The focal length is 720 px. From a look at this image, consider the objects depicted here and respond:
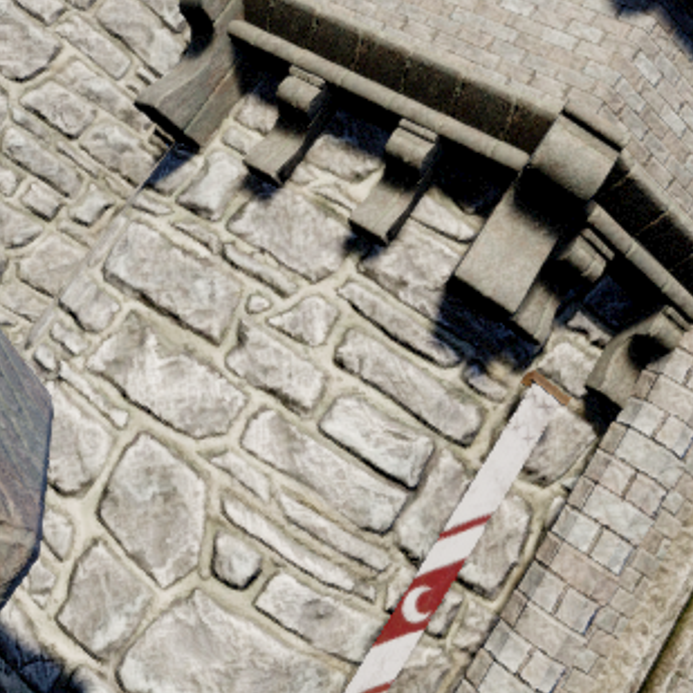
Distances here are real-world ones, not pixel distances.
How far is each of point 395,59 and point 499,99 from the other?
0.89 metres

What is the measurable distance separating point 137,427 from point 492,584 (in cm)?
294

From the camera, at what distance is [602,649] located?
6058mm

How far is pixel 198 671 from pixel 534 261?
3.54m

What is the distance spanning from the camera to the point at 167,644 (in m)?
5.11

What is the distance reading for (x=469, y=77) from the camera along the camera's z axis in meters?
4.89

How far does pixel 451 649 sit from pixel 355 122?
4154 millimetres

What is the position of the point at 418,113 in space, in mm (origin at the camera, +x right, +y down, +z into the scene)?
(534, -1710, 5087)

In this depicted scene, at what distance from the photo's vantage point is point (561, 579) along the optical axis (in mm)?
5245

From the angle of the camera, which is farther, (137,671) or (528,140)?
(137,671)

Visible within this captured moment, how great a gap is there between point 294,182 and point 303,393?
5.60ft

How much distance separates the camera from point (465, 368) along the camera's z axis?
517 centimetres

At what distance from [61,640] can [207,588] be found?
3.64 feet

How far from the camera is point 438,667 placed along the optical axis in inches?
219

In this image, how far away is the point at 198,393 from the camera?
5.50 metres

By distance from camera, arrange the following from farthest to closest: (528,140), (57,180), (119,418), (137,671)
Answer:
(57,180) → (119,418) → (137,671) → (528,140)

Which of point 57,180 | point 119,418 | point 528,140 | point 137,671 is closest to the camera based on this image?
point 528,140

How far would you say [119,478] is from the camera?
5.52 metres

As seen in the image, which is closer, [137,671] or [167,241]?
[137,671]

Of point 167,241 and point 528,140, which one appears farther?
point 167,241

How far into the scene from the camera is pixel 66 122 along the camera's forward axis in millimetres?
7086

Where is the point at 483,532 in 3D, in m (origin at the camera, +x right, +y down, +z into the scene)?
(1.06, 1.39, 5.48)

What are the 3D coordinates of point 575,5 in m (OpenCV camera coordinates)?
(1.64, -2.44, 4.81)
